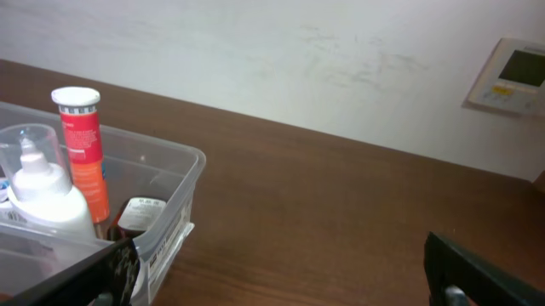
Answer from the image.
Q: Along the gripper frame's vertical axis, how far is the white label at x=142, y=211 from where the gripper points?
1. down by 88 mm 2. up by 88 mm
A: 1
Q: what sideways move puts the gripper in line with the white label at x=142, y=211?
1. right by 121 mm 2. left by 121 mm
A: 2
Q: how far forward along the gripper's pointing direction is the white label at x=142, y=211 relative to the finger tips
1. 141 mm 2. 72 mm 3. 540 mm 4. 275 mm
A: 1
